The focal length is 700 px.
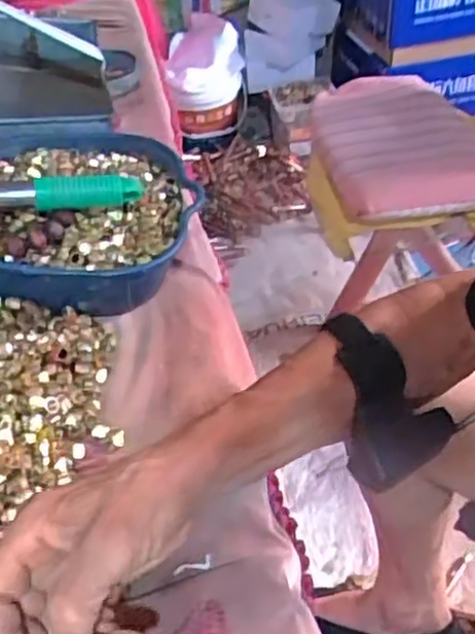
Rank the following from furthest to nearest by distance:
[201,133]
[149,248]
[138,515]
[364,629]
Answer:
[201,133]
[364,629]
[149,248]
[138,515]

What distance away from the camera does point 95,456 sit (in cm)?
52.7

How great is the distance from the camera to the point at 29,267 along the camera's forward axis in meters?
0.555

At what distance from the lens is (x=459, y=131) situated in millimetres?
1170

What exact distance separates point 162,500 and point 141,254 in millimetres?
271

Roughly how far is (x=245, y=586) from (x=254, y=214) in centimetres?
114.5

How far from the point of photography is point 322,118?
4.099 ft

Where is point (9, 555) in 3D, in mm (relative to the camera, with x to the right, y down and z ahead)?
(-113, 117, 351)

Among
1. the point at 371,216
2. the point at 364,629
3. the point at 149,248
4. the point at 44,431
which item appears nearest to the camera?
the point at 44,431

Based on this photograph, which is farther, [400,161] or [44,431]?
[400,161]

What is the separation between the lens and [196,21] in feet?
5.673

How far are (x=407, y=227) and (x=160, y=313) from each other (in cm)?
57.9

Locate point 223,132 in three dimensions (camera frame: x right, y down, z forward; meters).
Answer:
(-0.034, -0.448, 1.685)

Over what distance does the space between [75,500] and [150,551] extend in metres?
0.047

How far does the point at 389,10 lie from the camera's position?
1543mm

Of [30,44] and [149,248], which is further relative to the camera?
[30,44]

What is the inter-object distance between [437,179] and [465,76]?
0.741 meters

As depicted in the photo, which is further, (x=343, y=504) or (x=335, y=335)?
(x=343, y=504)

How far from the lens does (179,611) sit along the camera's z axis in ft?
1.448

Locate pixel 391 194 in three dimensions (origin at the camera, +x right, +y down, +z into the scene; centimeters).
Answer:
(22.4, -18.0, 102.1)

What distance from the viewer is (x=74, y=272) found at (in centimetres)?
55.7

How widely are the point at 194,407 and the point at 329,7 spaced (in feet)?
4.643

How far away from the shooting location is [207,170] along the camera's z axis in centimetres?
162.7
